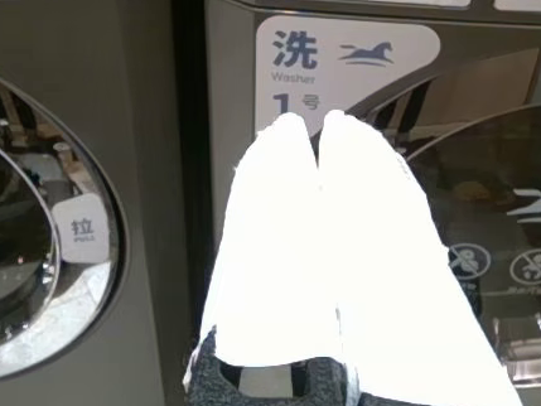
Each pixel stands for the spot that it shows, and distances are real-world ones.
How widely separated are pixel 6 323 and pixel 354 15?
1.932 ft

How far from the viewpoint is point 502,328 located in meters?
0.964

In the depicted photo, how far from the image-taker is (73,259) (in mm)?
909

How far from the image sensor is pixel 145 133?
0.803 metres

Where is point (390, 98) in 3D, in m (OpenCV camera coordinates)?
(0.105, -0.092, 0.727)

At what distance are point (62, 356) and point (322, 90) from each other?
1.742ft

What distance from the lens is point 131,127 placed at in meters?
0.790

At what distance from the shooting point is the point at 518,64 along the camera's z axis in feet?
2.280

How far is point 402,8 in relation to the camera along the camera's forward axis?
655mm

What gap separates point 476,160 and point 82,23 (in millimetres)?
386

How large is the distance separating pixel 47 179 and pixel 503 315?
534 mm

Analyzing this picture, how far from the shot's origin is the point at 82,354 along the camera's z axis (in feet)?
3.414

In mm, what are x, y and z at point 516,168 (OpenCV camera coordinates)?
(236, -34, 798)

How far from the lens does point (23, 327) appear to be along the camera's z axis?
3.259 ft

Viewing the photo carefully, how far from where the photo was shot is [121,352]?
1.046 meters

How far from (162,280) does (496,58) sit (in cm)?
47.4

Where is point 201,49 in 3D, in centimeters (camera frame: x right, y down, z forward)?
(-6.6, -14.6, 78.0)
